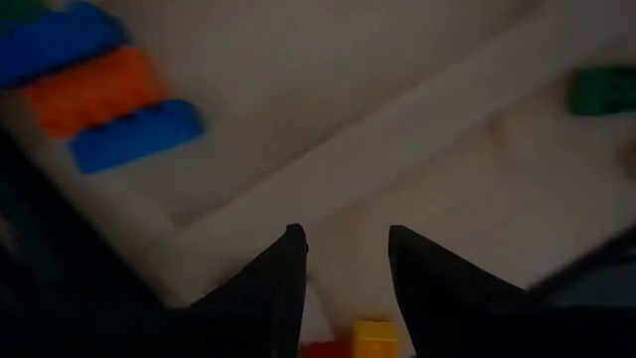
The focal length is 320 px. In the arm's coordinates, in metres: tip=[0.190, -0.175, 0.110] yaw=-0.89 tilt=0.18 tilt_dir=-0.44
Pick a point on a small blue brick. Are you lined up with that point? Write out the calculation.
Small blue brick: pixel (164, 125)
Going straight down, the gripper lands at: (307, 165)
Error right in the image: about -0.081 m
Error up in the image: about 0.031 m
Image right, in the arm's axes = (cos(yaw), sin(yaw)) = (cos(-0.89), sin(-0.89)) = (0.629, -0.777)
Image up, in the arm's axes = (-sin(yaw), cos(yaw)) = (0.777, 0.629)
Move = error right * image right + error up * image up = -0.081 * (0.629, -0.777) + 0.031 * (0.777, 0.629) = (-0.027, 0.082) m
New position = tip + move = (0.190, -0.175) + (-0.027, 0.082) = (0.163, -0.093) m
Length of the move = sqrt((-0.027)^2 + 0.082^2) = 0.086 m
Lined up (within 0.02 m)? 0.086 >= 0.02, so no
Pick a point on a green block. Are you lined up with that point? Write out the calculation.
Green block: pixel (603, 85)
Going straight down, the gripper lands at: (307, 165)
Error right in the image: about 0.194 m
Error up in the image: about 0.053 m
Image right, in the arm's axes = (cos(yaw), sin(yaw)) = (cos(-0.89), sin(-0.89)) = (0.629, -0.777)
Image up, in the arm's axes = (-sin(yaw), cos(yaw)) = (0.777, 0.629)
Move = error right * image right + error up * image up = 0.194 * (0.629, -0.777) + 0.053 * (0.777, 0.629) = (0.163, -0.117) m
New position = tip + move = (0.190, -0.175) + (0.163, -0.117) = (0.353, -0.292) m
Length of the move = sqrt(0.163^2 + (-0.117)^2) = 0.201 m
Lined up (within 0.02 m)? 0.201 >= 0.02, so no
